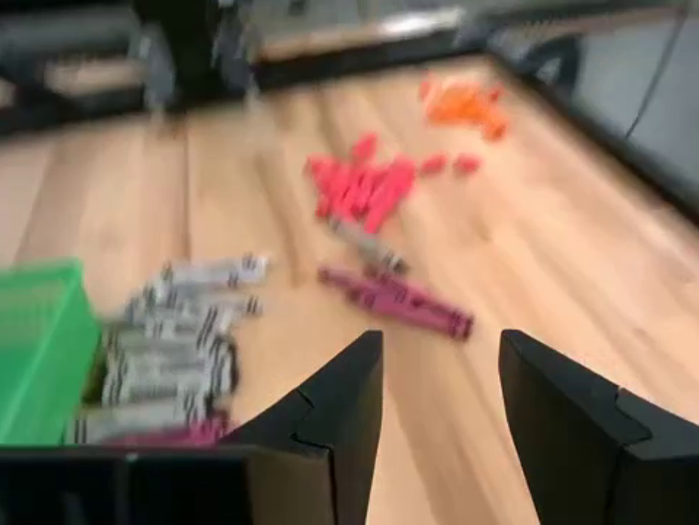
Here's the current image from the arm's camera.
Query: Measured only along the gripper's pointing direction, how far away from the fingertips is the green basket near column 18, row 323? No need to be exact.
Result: That'd be 18 cm.
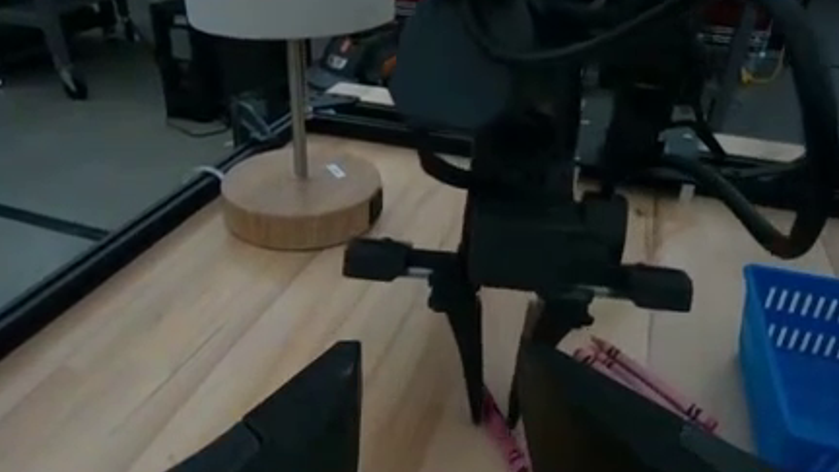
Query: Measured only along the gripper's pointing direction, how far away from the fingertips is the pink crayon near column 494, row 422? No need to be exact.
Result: That'd be 21 cm.
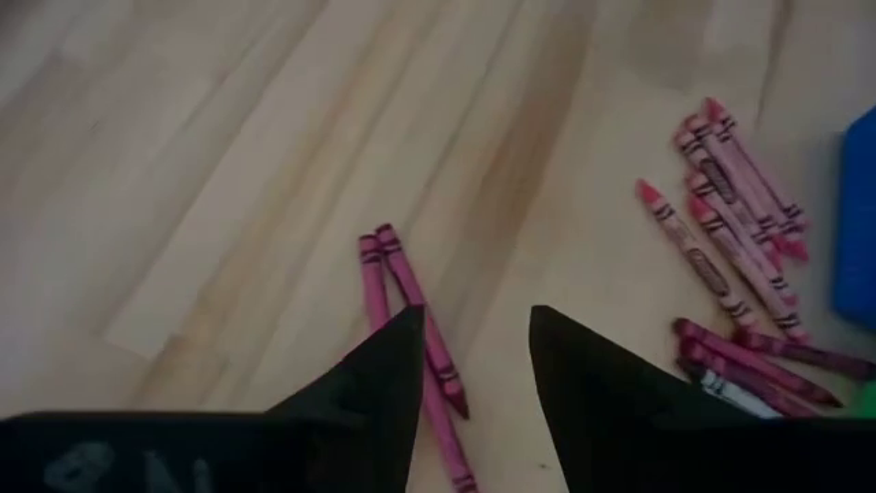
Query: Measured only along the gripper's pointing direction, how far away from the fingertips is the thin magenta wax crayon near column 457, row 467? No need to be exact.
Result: That'd be 4 cm.
